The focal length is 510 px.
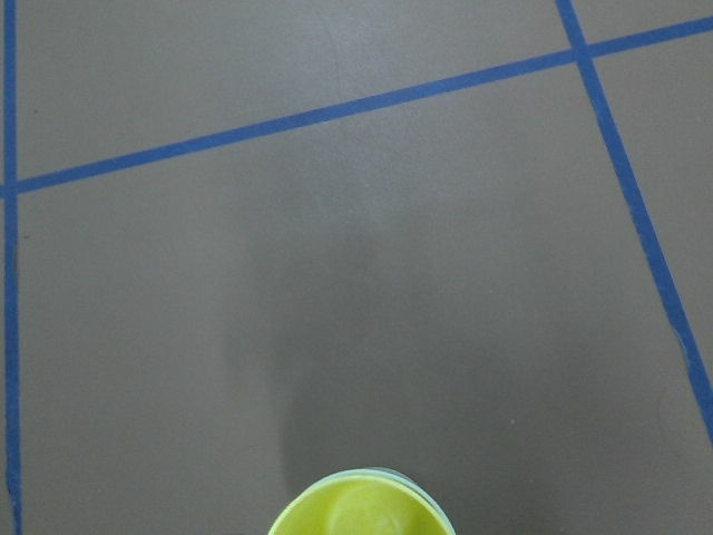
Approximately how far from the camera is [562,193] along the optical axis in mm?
316

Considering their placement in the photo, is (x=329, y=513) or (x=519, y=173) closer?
(x=329, y=513)

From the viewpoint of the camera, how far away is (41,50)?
0.389 meters

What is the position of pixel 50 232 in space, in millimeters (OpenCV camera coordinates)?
(-209, -23, 351)

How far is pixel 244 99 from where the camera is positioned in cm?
35.8

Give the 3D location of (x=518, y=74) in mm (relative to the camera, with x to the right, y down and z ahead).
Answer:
(107, -126, 339)

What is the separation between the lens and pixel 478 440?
0.288 metres

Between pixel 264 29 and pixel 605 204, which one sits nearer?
pixel 605 204

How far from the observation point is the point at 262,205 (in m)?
0.337

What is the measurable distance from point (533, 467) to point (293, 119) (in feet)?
0.857

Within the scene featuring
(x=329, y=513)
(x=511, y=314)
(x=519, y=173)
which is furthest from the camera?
(x=519, y=173)

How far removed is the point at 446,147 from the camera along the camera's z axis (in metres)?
0.332

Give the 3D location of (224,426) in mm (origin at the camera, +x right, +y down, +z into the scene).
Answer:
(-79, 96, 306)

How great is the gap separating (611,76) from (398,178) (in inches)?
6.00

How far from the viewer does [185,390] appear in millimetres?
314

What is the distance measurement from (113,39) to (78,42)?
28 millimetres

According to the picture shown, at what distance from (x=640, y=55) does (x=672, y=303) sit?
163 mm

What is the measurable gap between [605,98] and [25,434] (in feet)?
1.385

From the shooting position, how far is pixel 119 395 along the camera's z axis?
1.041 ft

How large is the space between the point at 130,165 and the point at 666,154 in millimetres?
349

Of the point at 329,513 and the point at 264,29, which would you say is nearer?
the point at 329,513

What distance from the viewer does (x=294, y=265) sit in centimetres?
32.5

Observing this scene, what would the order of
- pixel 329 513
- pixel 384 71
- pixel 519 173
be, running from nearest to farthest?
pixel 329 513 → pixel 519 173 → pixel 384 71
